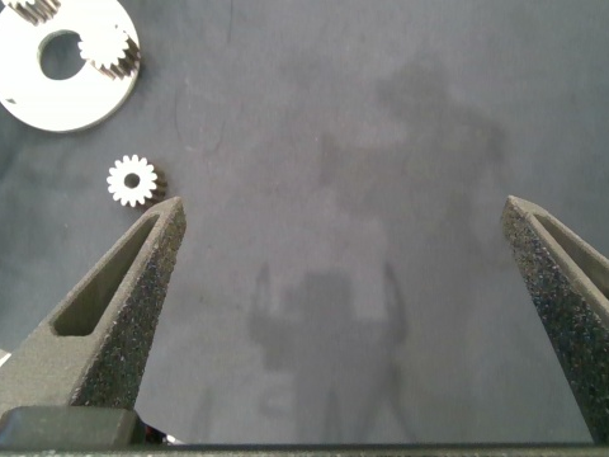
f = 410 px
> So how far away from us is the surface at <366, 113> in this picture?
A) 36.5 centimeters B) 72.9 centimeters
A
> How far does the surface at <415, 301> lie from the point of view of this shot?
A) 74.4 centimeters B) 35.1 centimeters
B
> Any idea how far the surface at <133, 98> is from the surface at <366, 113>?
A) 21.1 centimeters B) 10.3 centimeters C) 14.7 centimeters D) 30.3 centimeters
A
